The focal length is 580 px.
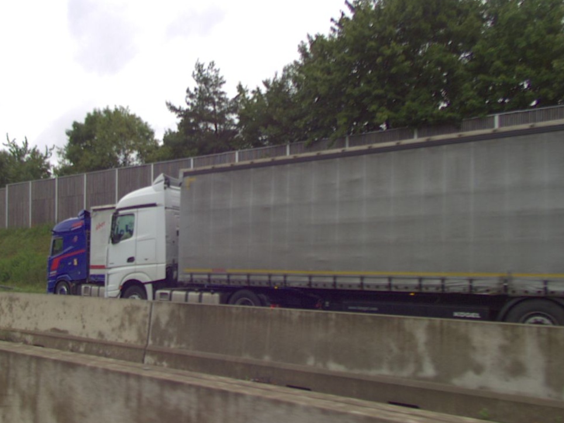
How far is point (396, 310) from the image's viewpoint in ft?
20.6

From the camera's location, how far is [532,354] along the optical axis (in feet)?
18.4

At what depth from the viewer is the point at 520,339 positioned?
18.7 ft

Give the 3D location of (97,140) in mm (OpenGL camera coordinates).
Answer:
(-15465, 5892, -47871)

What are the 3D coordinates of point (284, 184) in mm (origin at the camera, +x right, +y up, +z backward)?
(6, 603, -13491)

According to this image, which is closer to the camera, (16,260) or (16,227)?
(16,260)

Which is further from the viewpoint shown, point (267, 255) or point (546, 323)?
point (267, 255)

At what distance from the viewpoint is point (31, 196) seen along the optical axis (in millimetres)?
52518

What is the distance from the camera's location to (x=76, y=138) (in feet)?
177

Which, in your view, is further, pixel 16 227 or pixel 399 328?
pixel 16 227

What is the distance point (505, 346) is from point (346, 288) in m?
8.78

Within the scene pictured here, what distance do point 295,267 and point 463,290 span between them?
3.34 m

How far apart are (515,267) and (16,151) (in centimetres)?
6237

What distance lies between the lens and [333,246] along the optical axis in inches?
503

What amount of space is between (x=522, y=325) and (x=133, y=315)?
4.85 meters

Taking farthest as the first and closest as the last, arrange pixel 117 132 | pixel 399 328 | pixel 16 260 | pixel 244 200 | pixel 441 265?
pixel 117 132
pixel 16 260
pixel 244 200
pixel 441 265
pixel 399 328

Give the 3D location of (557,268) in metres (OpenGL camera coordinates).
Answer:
(4.46, -0.94, -10.75)

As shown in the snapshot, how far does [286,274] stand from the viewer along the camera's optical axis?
1327 cm

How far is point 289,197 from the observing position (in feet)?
43.8

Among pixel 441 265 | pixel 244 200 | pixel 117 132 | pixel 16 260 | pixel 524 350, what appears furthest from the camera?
pixel 117 132

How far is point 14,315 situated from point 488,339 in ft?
24.8

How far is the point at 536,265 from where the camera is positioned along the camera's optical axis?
11.0 meters

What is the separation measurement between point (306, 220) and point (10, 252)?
41.2 m
